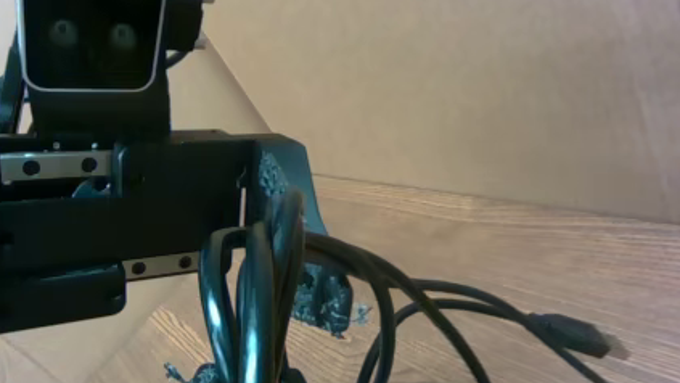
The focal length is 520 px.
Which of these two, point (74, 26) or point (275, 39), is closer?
point (74, 26)

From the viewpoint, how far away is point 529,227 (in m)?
0.65

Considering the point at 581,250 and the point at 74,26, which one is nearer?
the point at 74,26

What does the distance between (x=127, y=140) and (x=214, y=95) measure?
84.2 centimetres

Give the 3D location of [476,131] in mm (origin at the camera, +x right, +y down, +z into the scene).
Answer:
(159, -71, 648)

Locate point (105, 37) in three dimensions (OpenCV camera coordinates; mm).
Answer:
(-75, -49, 159)

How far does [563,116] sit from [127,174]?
48.1 centimetres

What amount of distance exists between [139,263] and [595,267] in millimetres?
501

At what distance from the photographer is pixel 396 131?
755 millimetres

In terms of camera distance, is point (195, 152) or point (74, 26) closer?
point (74, 26)

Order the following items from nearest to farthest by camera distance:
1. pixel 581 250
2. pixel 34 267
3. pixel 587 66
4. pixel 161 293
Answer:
pixel 34 267
pixel 587 66
pixel 581 250
pixel 161 293

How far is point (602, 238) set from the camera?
0.59m

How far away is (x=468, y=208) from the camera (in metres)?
0.73

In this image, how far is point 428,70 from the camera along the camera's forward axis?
62.5cm

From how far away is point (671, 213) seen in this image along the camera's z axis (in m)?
0.56

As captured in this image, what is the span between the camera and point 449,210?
29.49 inches

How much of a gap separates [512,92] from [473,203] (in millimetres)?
200

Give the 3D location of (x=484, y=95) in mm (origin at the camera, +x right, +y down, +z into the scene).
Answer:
(156, -105, 600)

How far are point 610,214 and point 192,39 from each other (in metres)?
0.55

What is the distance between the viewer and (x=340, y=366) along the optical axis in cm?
63.5

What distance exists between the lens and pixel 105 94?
6.69 inches

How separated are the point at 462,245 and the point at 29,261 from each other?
577 millimetres

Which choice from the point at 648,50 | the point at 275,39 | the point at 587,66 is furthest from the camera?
the point at 275,39
